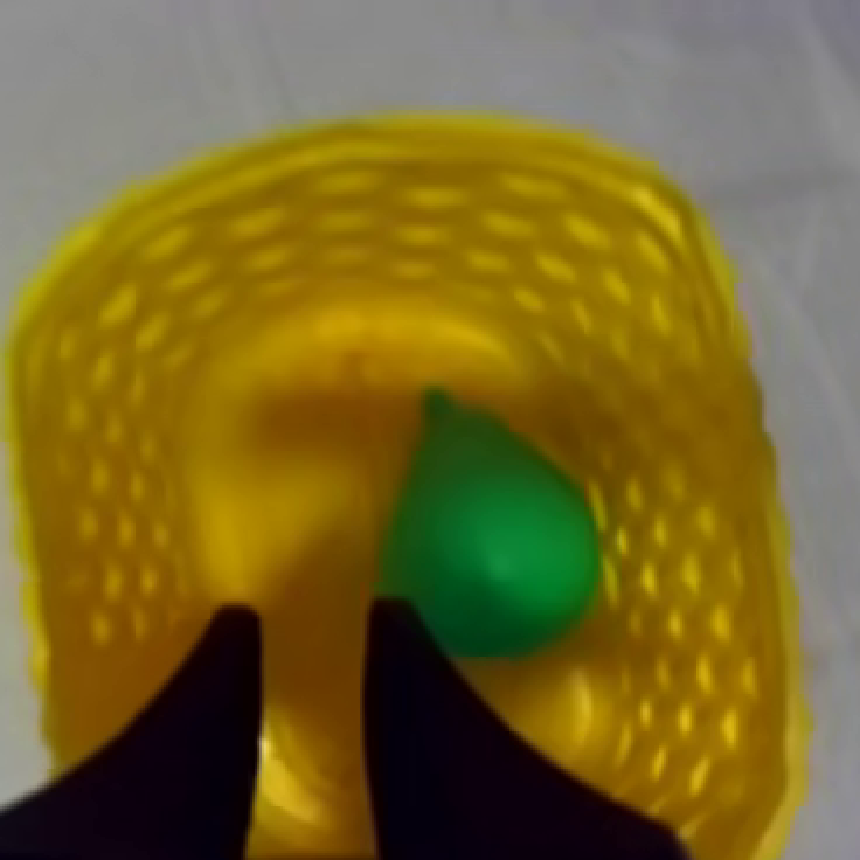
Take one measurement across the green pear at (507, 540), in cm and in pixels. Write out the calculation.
True span ≈ 6.3 cm
Endpoints: (394, 507), (602, 569)
Span in the image = √((602 − 394)² + (569 − 507)²) = 217 px
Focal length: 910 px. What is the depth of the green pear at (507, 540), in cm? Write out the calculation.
Depth = focal length × true span ÷ span in the image = 910 × 6.3 ÷ 217 = 26.4 cm
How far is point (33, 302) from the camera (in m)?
0.202
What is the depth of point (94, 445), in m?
0.234
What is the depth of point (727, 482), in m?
0.220
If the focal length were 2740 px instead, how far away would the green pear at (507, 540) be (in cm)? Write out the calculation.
Depth = focal length × true span ÷ span in the image = 2740 × 6.3 ÷ 217 = 79.5 cm
